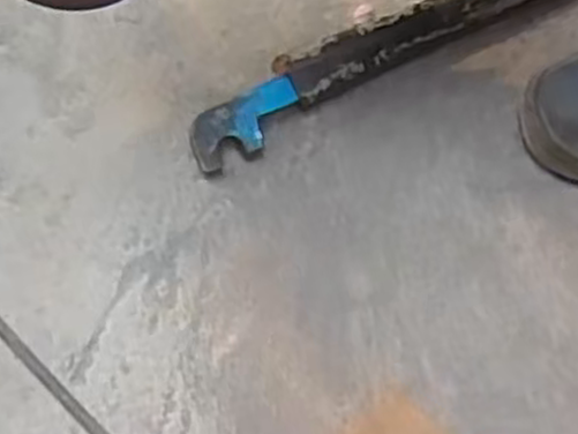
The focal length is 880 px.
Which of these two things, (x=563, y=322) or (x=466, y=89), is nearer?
(x=563, y=322)

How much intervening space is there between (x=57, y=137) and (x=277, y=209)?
0.146 m

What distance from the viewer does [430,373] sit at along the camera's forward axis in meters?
0.494

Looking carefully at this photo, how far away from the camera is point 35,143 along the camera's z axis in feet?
1.775

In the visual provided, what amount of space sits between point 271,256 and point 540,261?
0.526ft

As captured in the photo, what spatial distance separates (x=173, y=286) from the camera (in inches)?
19.91

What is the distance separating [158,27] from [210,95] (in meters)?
0.063

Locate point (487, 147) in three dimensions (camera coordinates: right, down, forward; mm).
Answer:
(127, -45, 559)

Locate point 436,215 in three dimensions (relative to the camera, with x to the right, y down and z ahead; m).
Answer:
(0.090, -0.001, 0.535)

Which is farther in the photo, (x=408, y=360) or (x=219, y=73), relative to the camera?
(x=219, y=73)

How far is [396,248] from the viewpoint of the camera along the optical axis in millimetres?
524

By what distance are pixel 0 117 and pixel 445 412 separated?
322mm

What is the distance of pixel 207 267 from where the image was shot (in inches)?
20.12

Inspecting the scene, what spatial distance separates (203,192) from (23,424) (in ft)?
0.543

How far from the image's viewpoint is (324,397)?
19.07 inches

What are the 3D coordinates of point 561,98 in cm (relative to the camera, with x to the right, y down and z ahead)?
(16.7, -7.3, 53.4)

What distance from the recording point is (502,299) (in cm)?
51.3

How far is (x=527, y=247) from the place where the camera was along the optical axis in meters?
0.528

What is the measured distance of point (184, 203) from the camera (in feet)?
1.747

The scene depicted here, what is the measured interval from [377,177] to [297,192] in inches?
2.02
